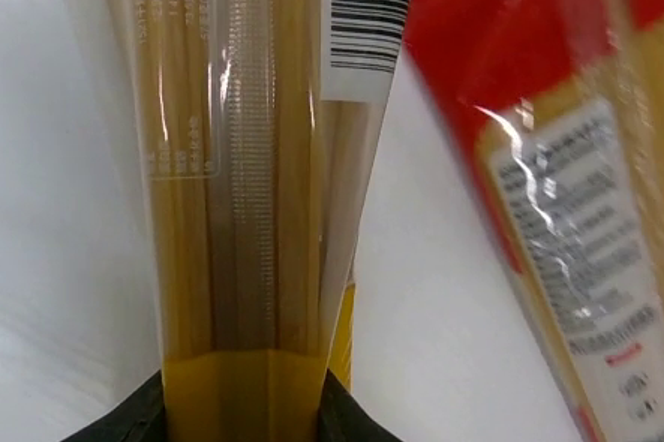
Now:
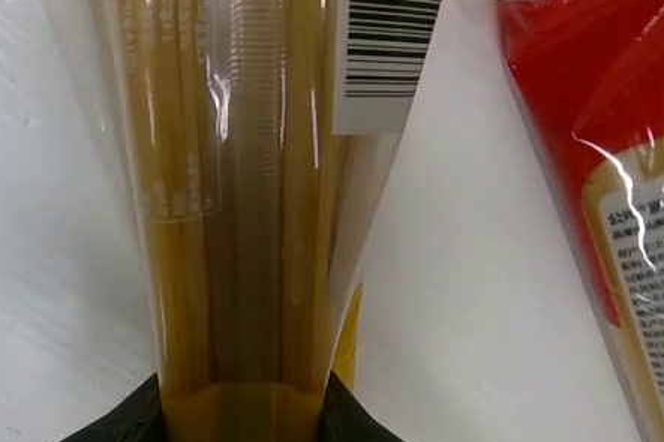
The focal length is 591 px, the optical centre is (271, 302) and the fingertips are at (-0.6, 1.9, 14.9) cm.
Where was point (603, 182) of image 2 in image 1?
[491, 139]
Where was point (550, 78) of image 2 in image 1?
[437, 51]
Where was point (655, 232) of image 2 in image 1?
[539, 184]
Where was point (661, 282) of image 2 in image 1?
[550, 228]
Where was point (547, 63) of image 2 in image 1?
[432, 38]
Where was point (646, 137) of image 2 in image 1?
[518, 98]
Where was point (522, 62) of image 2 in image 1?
[413, 39]
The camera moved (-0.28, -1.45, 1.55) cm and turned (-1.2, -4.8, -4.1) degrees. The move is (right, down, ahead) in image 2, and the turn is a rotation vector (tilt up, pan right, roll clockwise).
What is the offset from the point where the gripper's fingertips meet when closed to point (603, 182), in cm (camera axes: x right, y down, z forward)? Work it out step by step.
Same point in image 1: (491, 139)
Lens distortion: small
Without the rotation = (491, 139) rotated by (1.2, 4.8, 4.1) degrees = (563, 138)
Shift in y = 138 - 182 = -44 px
Pixels from centre = 138 - 302 = -164 px
Depth = (focal length * move down - pixels from centre * move ahead) / shift = (591 * (-1.45) - (-164) * 1.55) / (-44) = (-856.95 - (-254.2)) / (-44) = -602.75 / (-44) = 13.7 cm
Right of the camera = (x - centre x) * depth / focal length = (603 - 271) * 13.7 / 591 = 7.7 cm
Down from the camera = (y - centre y) * depth / focal length = (182 - 302) * 13.7 / 591 = -2.8 cm
From the fingertips = (right, down, depth) - fingertips = (7.7, -2.8, 13.7) - (-0.6, 1.9, 14.9) = (8.3, -4.7, -1.2) cm
If I closed now, would that point be between the fingertips? no
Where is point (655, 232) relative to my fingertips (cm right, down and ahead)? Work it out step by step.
Same point in image 1: (539, 184)
Lens distortion: small
Without the rotation = (539, 184) rotated by (1.2, 4.8, 4.1) degrees = (611, 188)
Shift in x = 611 - 655 = -44 px
Pixels from centre = 611 - 271 = 340 px
Depth = (focal length * move right - pixels from centre * move ahead) / shift = (591 * (-0.28) - 340 * 1.55) / (-44) = (-165.48 - 527) / (-44) = -692.48 / (-44) = 15.7 cm
Right of the camera ~ 10.4 cm
Down from the camera ~ -1.9 cm
From the fingertips = (right, down, depth) - fingertips = (10.4, -1.9, 15.7) - (-0.6, 1.9, 14.9) = (11.0, -3.8, 0.8) cm
If I closed now, would that point be between the fingertips? no
